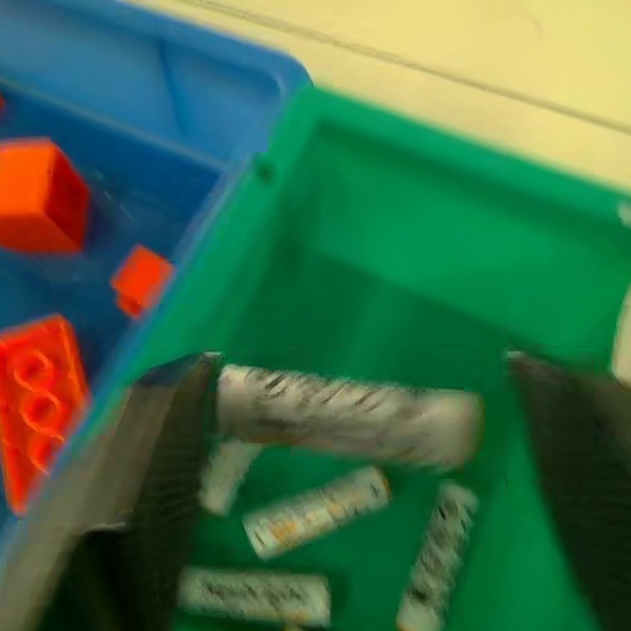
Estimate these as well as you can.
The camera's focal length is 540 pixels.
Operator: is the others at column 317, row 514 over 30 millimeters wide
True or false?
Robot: False.
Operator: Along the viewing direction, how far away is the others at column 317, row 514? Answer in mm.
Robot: About 180 millimeters.
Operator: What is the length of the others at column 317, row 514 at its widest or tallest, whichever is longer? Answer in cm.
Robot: About 5.0 centimeters.
